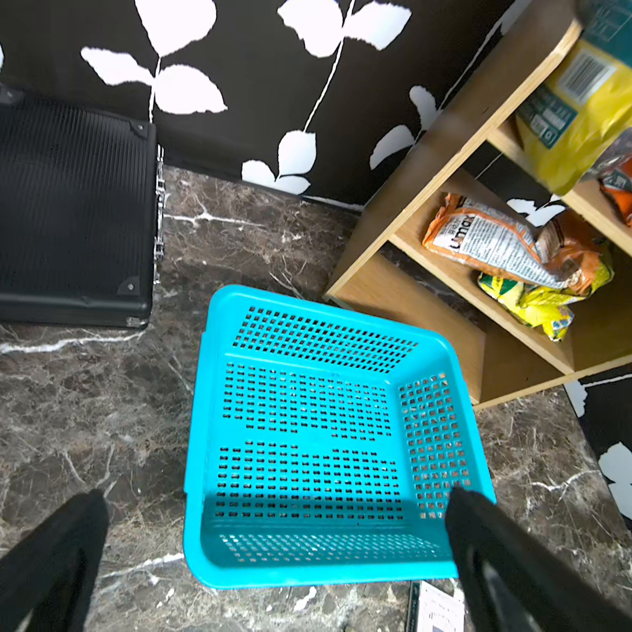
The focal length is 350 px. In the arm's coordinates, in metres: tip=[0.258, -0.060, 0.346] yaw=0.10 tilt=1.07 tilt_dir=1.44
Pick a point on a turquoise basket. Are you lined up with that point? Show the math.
Turquoise basket: at (317, 574)
Where the gripper would land, going straight down: (152, 534)
Offset right in the picture ~ 0.128 m
Offset up in the picture ~ -0.029 m
Picture right, in the arm's axes = (cos(yaw), sin(yaw)) = (cos(0.10), sin(0.10)) = (0.995, 0.100)
Picture up, in the arm's axes = (-sin(yaw), cos(yaw)) = (-0.100, 0.995)
Move = offset right * picture right + offset up * picture up = 0.128 * (0.995, 0.100) + (-0.029) * (-0.100, 0.995) = (0.130, -0.016) m
Goal = tip + move = (0.258, -0.060) + (0.130, -0.016) = (0.388, -0.076) m
Distance to move = sqrt(0.130**2 + (-0.016)**2) = 0.131 m
Lined up (within 0.02 m)? 0.131 >= 0.02, so no
